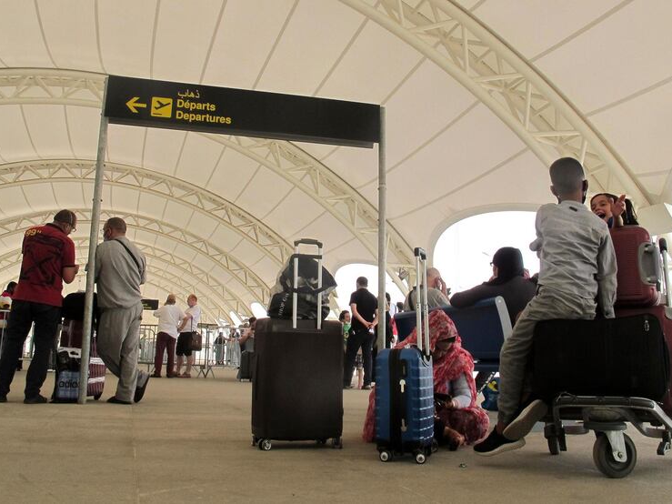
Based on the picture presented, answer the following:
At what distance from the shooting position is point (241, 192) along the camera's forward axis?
24752 millimetres

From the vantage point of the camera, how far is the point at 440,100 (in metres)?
13.6

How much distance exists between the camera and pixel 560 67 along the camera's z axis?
10.7 m

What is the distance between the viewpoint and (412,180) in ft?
55.4

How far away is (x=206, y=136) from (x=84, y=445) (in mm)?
17284

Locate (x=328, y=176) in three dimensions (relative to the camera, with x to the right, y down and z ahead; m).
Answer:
(-0.23, -2.43, 19.82)

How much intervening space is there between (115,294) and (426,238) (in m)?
13.7

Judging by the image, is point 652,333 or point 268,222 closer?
point 652,333

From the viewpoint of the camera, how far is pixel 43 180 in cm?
2476

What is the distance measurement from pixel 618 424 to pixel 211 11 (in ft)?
41.4

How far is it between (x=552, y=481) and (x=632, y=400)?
0.52 m

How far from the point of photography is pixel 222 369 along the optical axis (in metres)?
21.6

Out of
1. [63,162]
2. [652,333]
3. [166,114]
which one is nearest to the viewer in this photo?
[652,333]

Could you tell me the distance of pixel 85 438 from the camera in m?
3.68

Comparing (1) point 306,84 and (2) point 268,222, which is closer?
(1) point 306,84

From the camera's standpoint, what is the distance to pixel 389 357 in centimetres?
329

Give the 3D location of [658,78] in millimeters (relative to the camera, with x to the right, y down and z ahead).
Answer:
(5036, -2702, 9594)

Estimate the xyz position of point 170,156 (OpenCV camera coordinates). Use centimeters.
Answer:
(-619, -359, 2325)

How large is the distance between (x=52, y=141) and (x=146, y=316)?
151 ft

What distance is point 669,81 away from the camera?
9.51m

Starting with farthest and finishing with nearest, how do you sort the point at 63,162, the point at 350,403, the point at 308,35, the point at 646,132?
the point at 63,162, the point at 308,35, the point at 646,132, the point at 350,403

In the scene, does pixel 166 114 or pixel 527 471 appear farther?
pixel 166 114

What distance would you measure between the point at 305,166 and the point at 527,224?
25.3 ft
